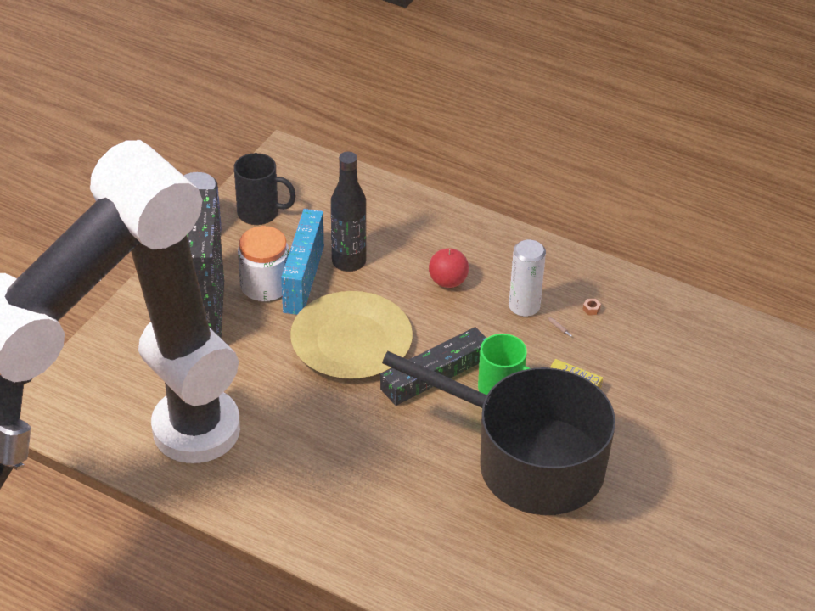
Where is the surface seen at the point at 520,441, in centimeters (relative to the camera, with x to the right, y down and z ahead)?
(17.7, 21.3, 258.4)

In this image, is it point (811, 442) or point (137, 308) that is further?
point (137, 308)

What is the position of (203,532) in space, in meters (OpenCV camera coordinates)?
(-0.303, 0.337, 2.457)

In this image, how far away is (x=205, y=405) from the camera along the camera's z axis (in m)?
2.501

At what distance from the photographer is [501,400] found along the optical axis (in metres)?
2.554

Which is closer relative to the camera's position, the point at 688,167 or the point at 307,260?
the point at 307,260

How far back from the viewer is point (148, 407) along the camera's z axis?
2.625 m

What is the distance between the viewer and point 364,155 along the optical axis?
4049 millimetres

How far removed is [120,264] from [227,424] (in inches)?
50.81

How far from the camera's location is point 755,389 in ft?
8.784

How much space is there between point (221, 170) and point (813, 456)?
1874mm

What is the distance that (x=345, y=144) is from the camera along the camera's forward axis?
4078 mm

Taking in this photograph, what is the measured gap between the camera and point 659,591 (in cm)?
239.2

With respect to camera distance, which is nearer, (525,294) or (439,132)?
(525,294)

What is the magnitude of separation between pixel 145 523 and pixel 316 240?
77.8cm

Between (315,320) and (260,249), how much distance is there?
150 millimetres

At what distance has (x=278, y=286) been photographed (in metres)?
2.778
